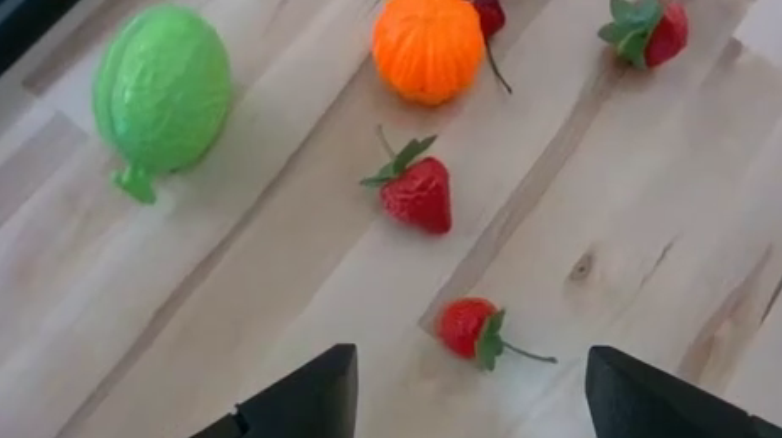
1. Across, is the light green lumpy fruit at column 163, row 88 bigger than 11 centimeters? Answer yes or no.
No
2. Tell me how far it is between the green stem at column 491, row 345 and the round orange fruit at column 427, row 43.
13.4 centimeters
